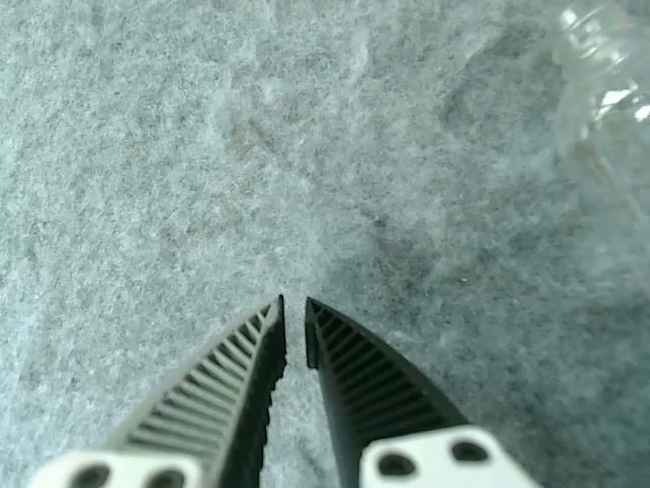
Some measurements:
Report the depth value at the surface at (151, 254).
~15.8cm
Along the viewing direction, how far away is the surface at (612, 370)?
~11.4cm
What depth would a depth sensor at the camera report for the surface at (358, 218)?
~13.8cm
Please report the distance between the lens and the surface at (15, 387).
~16.7cm
farther from camera: the surface at (463, 353) than the surface at (36, 221)? (yes/no)
No
In the actual world, the surface at (88, 432) is how far from the surface at (15, 387)?
~3.7cm
How far does the camera sit from the surface at (88, 432)?
~15.5cm
Q: distance between the surface at (358, 218) and the surface at (612, 370)?
~7.7cm
